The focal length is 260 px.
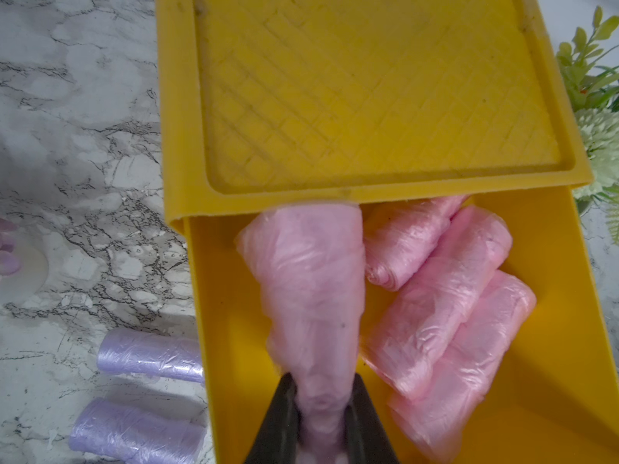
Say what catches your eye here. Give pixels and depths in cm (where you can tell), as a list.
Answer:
- open drawer (567,329): 13.7 cm
- pink roll (311,280)

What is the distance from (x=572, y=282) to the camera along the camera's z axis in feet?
0.439

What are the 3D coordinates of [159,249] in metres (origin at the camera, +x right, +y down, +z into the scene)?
(-0.160, 0.018, 0.282)

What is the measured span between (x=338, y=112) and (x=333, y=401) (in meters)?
0.091

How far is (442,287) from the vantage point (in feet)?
0.445

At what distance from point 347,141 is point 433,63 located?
5.7cm

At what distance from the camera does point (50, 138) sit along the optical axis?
0.282 meters

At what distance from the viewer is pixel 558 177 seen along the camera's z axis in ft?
0.375

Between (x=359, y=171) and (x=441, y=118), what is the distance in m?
0.046

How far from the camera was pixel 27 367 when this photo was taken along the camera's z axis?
241mm

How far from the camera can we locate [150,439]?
0.225 meters

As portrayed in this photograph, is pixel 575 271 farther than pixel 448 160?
Yes

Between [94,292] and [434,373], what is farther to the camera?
[94,292]

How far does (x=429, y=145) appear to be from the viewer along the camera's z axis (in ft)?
0.342

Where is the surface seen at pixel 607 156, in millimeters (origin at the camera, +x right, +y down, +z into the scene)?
(219, -52, 186)

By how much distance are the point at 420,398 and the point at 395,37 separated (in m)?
0.161

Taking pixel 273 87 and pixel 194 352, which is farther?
pixel 194 352

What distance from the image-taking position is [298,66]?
0.099 meters
